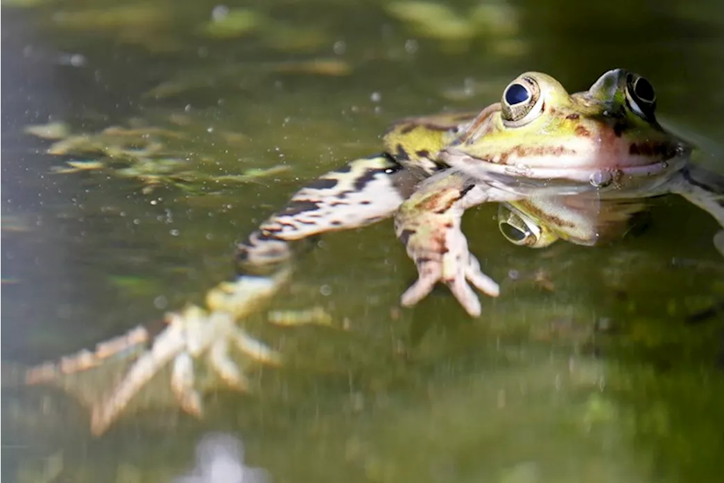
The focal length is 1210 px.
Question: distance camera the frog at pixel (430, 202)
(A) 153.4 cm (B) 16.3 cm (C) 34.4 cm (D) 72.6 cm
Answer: B

